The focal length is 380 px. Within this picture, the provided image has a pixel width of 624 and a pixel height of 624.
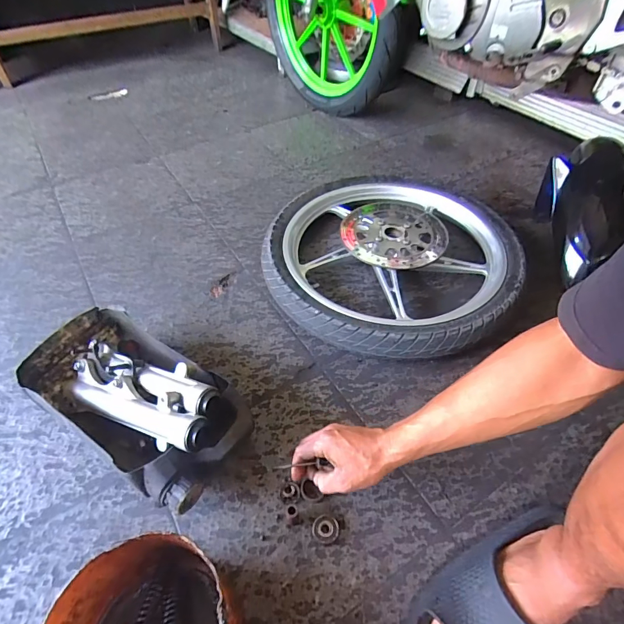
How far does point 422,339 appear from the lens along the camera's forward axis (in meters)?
0.624

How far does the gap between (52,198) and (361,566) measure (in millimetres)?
1094

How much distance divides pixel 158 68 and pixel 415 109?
3.525ft

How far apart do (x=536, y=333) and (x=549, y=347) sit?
23 millimetres

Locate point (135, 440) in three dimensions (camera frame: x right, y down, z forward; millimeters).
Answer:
(-258, 188, 562)

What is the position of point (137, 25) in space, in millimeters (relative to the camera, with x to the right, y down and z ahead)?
(-754, -1239, 1657)

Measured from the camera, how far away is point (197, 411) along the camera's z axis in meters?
0.494

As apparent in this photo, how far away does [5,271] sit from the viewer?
0.825 meters

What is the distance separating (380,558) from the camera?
485 millimetres

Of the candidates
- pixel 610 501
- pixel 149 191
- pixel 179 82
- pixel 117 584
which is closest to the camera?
pixel 610 501

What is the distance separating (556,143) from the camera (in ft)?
3.693

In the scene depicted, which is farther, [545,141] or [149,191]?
[545,141]

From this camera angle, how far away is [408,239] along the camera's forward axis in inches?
29.85

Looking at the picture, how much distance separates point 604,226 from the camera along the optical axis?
0.769 meters

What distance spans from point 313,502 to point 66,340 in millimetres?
453

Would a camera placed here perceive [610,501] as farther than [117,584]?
No

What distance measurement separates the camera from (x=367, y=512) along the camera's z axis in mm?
519

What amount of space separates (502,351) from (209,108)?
1351 mm

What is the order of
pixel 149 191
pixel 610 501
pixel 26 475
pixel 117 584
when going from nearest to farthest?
pixel 610 501, pixel 117 584, pixel 26 475, pixel 149 191

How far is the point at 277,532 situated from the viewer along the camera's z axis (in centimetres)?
50.6

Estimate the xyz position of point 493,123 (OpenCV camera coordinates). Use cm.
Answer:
(58.6, -61.0, 124.1)

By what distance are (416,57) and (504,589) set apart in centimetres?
150.3

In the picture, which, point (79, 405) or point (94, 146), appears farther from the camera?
point (94, 146)
